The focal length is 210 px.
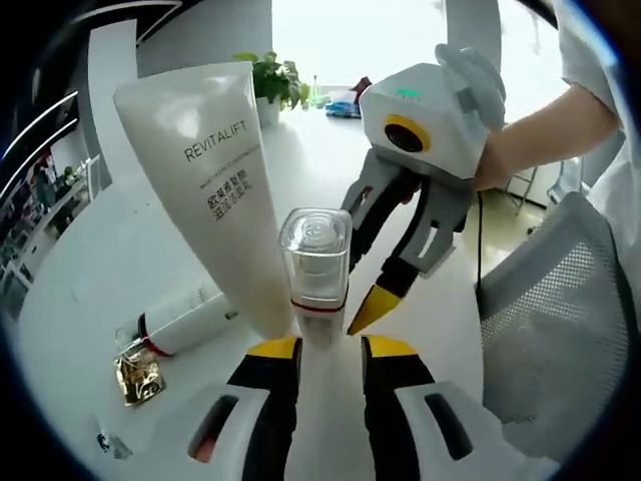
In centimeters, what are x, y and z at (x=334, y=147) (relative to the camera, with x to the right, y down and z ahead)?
(2.3, -23.7, 50.7)

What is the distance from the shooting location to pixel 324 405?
0.12 metres

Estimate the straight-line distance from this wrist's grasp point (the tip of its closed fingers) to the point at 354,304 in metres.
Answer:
0.07

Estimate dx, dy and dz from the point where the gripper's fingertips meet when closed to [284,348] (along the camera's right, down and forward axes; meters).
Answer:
(-0.018, 0.006, -0.024)

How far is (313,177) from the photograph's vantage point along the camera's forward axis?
380 millimetres

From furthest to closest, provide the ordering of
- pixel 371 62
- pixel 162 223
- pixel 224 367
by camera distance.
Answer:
pixel 371 62, pixel 162 223, pixel 224 367

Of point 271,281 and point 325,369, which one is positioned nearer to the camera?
point 271,281

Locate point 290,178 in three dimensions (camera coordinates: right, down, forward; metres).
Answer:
(-0.063, -0.114, 0.378)

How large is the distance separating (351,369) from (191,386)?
141 millimetres

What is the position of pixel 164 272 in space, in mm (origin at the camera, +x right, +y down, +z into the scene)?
(-210, 41, 218)

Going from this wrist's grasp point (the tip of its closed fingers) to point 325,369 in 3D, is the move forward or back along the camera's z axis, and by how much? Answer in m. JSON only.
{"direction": "forward", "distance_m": 0.024}

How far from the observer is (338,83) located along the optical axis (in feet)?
5.94

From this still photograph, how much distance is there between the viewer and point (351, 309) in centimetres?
18.8

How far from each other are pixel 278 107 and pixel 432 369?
93.2cm

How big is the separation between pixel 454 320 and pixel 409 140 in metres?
0.17

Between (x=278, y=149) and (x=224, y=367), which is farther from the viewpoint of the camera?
(x=278, y=149)

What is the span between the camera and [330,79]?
5.867 feet

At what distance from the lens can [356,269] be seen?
8.78 inches

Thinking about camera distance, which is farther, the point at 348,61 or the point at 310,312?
the point at 348,61

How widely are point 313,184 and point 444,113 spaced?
11.80 inches

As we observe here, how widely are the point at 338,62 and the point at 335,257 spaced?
240.4 cm

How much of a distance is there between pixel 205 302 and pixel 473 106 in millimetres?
223

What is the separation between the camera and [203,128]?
0.05 metres

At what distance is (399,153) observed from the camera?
12.2 cm

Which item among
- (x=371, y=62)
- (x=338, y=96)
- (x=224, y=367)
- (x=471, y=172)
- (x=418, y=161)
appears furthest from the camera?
(x=371, y=62)

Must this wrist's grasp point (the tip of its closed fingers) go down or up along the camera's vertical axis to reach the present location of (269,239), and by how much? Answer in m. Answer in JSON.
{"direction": "up", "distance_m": 0.051}

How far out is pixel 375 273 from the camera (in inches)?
8.61
